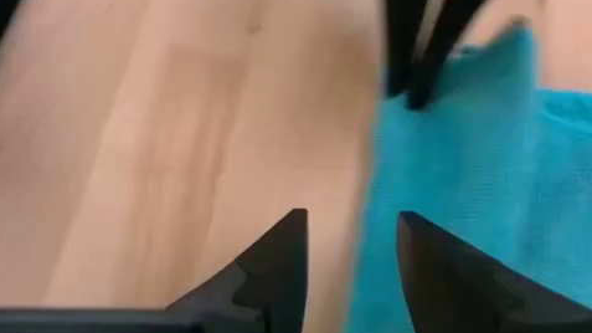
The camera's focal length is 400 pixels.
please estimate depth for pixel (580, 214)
6.3 inches
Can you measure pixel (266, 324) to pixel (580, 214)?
6.0 inches
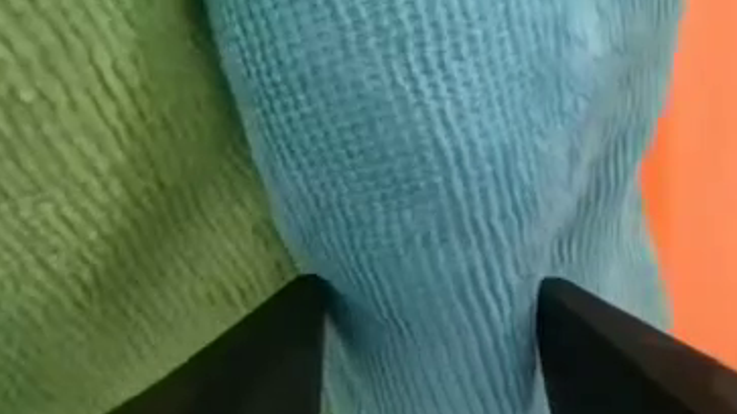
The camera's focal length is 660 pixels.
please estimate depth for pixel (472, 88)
3.4 inches
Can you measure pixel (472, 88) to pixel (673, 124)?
3.4 inches
